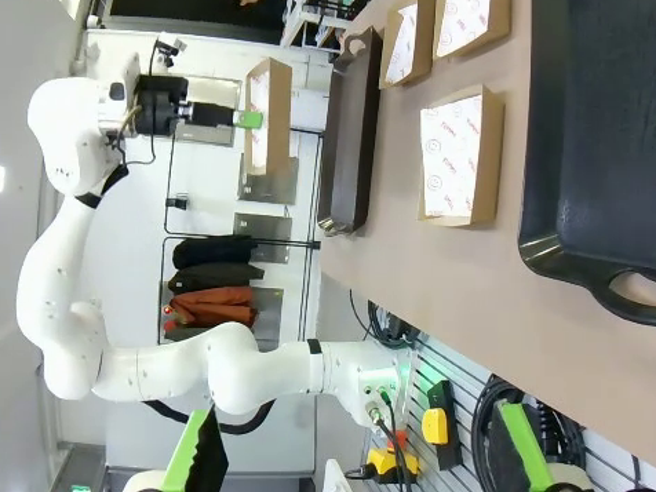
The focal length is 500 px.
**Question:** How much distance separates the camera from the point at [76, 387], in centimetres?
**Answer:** 80.4 cm

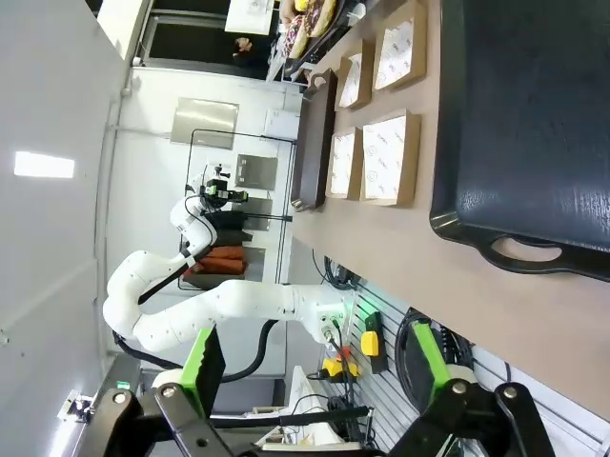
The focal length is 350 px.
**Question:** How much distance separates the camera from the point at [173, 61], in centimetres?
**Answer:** 400.4 cm

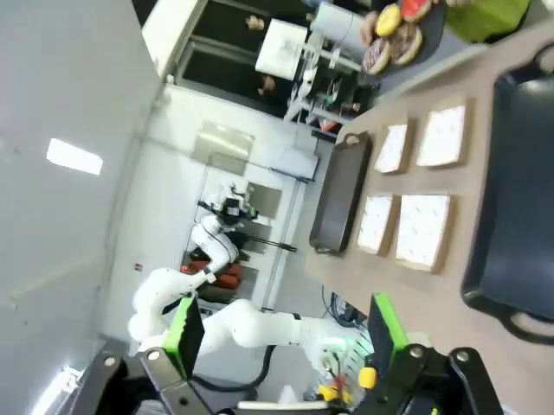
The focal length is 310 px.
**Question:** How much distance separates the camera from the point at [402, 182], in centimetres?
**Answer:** 68.9 cm

